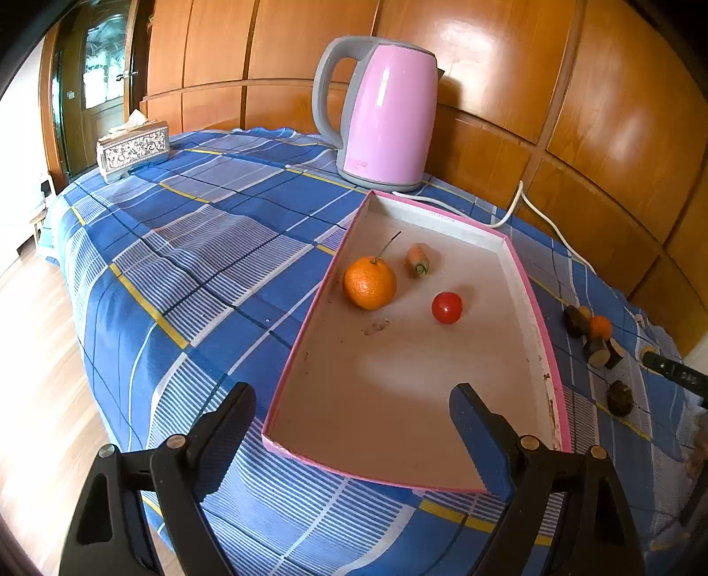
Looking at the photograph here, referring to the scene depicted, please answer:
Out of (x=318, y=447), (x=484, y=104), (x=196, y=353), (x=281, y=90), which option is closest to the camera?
(x=318, y=447)

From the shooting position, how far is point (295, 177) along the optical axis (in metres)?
0.373

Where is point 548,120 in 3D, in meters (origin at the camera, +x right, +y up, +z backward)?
(0.355, 0.337, -0.303)

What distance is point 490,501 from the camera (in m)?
0.118

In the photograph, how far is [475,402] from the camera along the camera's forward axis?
0.299ft

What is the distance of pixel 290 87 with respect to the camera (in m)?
0.496

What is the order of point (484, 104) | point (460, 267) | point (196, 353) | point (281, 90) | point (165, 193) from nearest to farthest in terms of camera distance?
point (196, 353)
point (460, 267)
point (165, 193)
point (484, 104)
point (281, 90)

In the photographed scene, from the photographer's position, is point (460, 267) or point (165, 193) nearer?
point (460, 267)

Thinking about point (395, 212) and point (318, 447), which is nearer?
point (318, 447)

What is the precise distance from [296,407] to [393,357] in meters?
0.072

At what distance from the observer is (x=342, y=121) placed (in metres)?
0.330

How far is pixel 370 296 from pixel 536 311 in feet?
0.504

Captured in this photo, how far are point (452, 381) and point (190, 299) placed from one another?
7.90 inches

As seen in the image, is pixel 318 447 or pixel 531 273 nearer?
pixel 318 447

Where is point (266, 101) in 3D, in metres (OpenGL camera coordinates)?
(-0.226, 0.546, -0.543)

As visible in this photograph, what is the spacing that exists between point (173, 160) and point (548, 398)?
0.691 m

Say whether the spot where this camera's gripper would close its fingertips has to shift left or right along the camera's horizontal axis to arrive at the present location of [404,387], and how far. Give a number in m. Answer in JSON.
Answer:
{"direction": "right", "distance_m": 0.034}

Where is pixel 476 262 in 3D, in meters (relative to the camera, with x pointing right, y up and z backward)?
(0.140, 0.051, -0.280)

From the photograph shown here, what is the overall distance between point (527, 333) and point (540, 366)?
0.131ft

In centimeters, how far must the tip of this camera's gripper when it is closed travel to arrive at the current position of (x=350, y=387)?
3.1

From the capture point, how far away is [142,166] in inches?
15.18

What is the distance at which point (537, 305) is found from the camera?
0.208 meters

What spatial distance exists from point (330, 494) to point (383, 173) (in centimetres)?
37.9

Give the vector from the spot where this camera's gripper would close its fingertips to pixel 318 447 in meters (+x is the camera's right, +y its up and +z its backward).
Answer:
(-0.017, -0.039, 0.000)

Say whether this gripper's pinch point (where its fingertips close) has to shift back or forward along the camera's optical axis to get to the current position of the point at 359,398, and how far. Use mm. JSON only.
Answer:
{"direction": "forward", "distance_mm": 24}

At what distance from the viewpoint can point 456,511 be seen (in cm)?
11.4

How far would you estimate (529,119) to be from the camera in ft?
1.058
